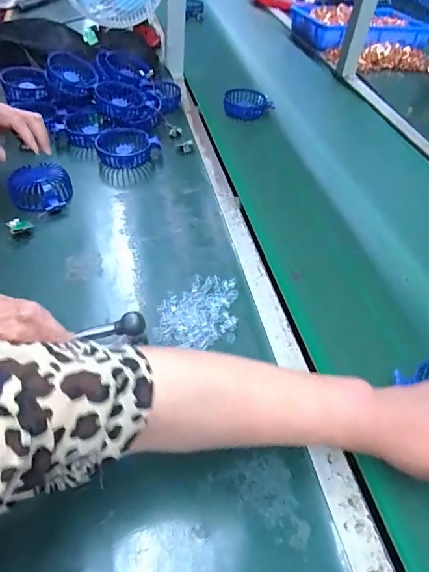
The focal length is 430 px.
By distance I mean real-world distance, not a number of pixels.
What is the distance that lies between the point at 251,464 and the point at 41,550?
0.592 ft

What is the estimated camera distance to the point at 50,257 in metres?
0.55

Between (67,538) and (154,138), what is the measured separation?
1.871 feet

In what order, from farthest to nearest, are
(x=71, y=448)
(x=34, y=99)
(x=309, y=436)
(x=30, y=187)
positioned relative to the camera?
1. (x=34, y=99)
2. (x=30, y=187)
3. (x=309, y=436)
4. (x=71, y=448)

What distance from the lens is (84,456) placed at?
0.883ft

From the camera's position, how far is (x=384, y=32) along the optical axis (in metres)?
1.10

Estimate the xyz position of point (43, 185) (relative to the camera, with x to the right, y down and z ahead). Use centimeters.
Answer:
(-24.4, -14.3, 59.8)

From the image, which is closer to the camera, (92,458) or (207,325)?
(92,458)

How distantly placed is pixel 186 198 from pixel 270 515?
43.7cm

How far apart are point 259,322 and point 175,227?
201mm

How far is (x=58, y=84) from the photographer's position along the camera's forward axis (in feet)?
2.44

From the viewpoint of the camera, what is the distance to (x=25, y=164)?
63.4 cm

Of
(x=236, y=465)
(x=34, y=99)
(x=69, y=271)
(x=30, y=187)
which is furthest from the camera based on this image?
(x=34, y=99)

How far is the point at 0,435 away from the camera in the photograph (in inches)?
8.83

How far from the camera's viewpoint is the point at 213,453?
15.64 inches

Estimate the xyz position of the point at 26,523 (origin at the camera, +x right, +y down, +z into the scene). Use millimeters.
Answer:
(-151, 191, 351)

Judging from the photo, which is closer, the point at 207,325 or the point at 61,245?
the point at 207,325

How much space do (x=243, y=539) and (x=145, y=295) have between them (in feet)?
0.90

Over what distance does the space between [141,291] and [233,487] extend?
0.24 metres

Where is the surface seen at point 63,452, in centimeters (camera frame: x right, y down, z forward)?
(-9.1, 9.9, 25.9)

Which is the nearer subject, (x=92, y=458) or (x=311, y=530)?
(x=92, y=458)

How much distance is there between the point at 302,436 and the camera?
33.6cm

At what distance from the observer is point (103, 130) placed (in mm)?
716
